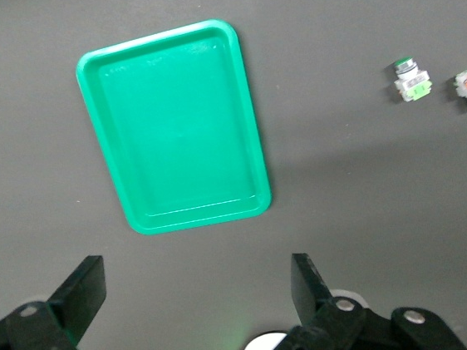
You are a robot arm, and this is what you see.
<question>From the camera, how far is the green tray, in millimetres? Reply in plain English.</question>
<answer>Around 540 millimetres.</answer>
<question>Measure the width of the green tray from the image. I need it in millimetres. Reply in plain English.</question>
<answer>Close to 261 millimetres.</answer>
